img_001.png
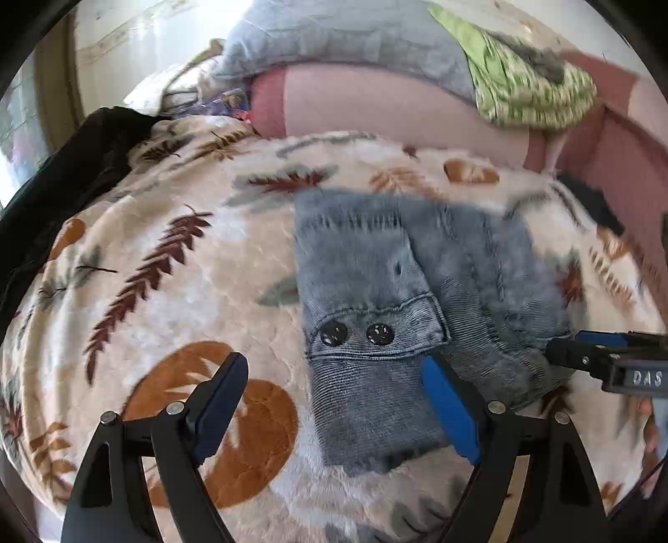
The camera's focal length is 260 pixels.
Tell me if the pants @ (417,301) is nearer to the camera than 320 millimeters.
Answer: Yes
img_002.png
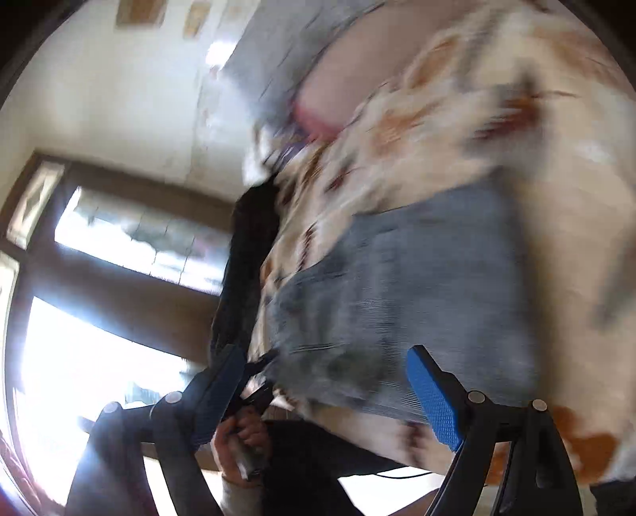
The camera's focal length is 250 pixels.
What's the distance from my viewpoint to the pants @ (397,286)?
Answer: About 223 millimeters.
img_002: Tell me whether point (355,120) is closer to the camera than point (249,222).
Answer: Yes
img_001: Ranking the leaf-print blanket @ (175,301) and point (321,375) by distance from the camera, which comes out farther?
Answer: Farther: the leaf-print blanket @ (175,301)
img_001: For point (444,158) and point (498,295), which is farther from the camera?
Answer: I think point (444,158).
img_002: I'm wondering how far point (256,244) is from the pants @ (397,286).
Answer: Estimated: 667 millimeters.
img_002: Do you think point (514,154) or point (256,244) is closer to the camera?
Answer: Point (514,154) is closer.
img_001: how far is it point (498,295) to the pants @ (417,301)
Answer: It comes to 72 millimeters.
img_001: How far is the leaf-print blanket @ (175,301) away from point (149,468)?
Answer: Somewhere around 139 millimeters.
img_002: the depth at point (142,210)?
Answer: The camera is 1124 millimeters from point (142,210).
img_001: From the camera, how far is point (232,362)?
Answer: About 99 millimeters from the camera.
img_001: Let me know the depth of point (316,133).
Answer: Roughly 494 millimeters from the viewpoint.
